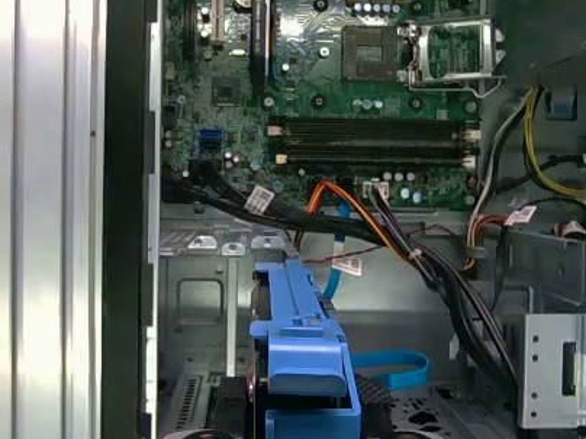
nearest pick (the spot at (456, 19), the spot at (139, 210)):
The spot at (139, 210)
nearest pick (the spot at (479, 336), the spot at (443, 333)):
The spot at (479, 336)
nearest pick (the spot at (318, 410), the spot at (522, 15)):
The spot at (318, 410)
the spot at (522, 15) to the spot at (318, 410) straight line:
35 cm
